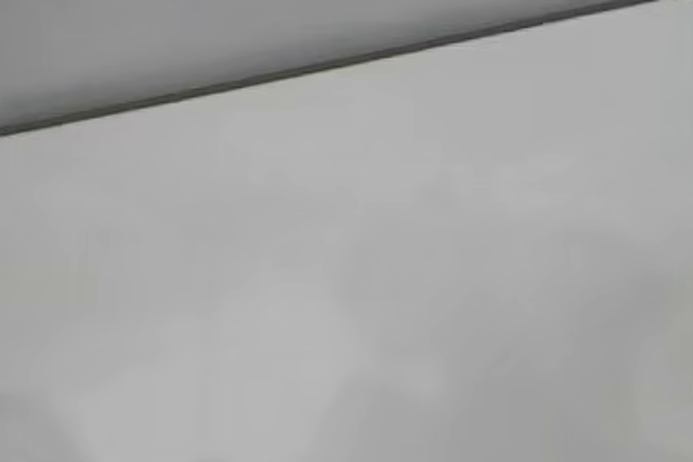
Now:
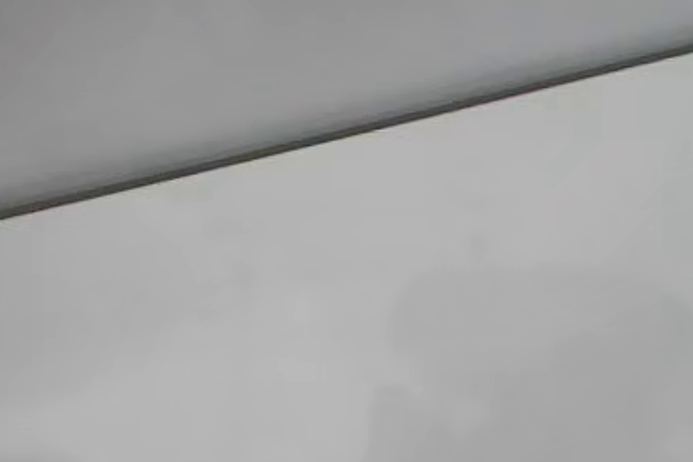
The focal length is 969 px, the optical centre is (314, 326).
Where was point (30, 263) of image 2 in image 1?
out of view
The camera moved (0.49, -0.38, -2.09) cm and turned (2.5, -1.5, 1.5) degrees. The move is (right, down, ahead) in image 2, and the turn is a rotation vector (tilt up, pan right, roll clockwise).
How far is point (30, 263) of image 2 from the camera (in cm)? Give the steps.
Match in image 1: out of view, so can't triangulate
Depth by eye ≈ 27.6 cm
